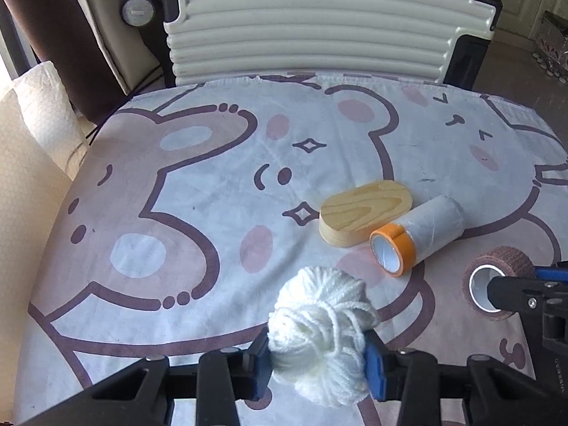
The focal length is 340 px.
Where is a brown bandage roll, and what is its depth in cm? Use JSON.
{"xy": [504, 261], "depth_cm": 17.2}
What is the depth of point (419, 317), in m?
0.273
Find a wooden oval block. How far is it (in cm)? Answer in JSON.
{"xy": [350, 215], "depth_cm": 29.8}
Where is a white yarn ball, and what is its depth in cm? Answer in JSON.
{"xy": [320, 318], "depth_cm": 13.6}
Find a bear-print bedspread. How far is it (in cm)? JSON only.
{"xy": [186, 218], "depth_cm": 31.5}
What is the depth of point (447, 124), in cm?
41.7
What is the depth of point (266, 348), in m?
0.126
